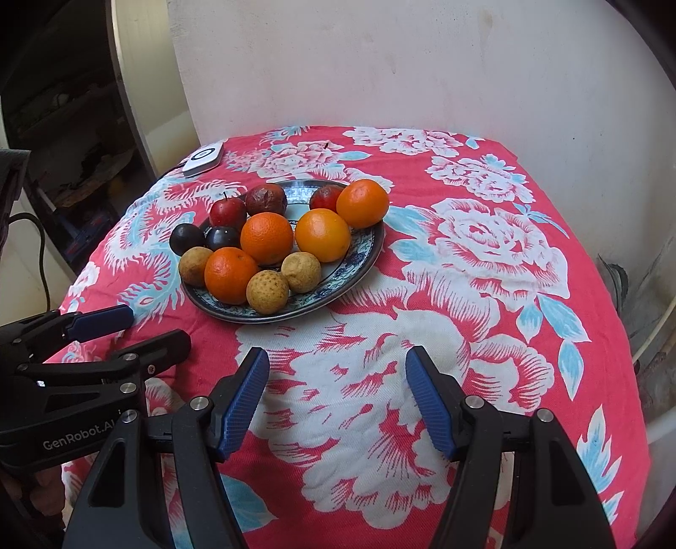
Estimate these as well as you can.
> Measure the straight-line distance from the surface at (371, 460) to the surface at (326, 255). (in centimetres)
The surface at (326, 255) lies at a distance from the surface at (371, 460) of about 11.3 centimetres.
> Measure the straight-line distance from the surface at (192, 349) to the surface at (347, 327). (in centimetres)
The surface at (347, 327) lies at a distance from the surface at (192, 349) of about 9.4 centimetres.
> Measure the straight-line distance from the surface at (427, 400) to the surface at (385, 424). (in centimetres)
The surface at (385, 424) lies at a distance from the surface at (427, 400) of about 2.8 centimetres.
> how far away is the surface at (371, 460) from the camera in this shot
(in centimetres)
The z-distance from the camera to the surface at (371, 460) is 9.4 centimetres.
